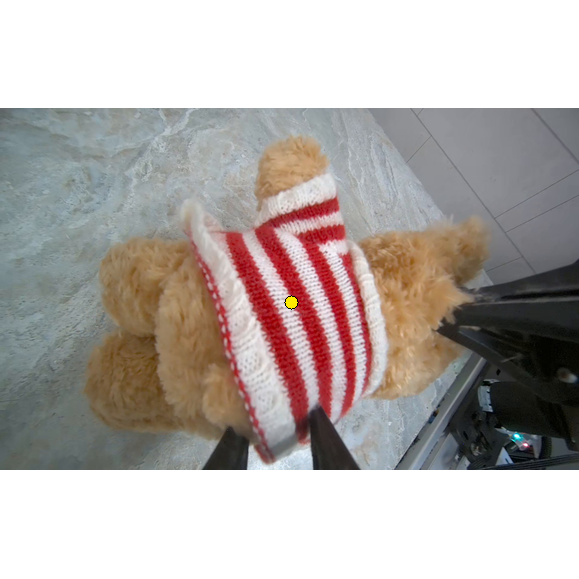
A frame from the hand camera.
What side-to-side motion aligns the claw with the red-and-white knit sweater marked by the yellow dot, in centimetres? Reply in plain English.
Something like 0.5 cm to the right.
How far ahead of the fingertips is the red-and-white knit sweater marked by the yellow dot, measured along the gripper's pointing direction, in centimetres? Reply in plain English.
The red-and-white knit sweater marked by the yellow dot: 0.6 cm.
